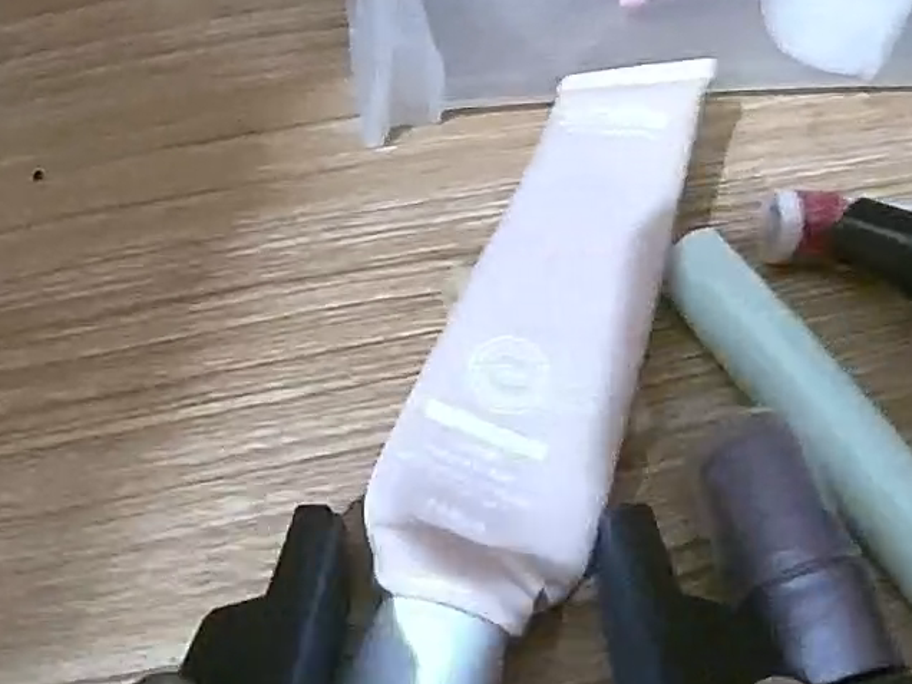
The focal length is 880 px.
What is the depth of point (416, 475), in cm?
12.1
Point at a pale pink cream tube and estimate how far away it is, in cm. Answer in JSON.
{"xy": [488, 486], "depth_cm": 12.1}
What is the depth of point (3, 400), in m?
0.143
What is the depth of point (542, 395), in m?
0.130
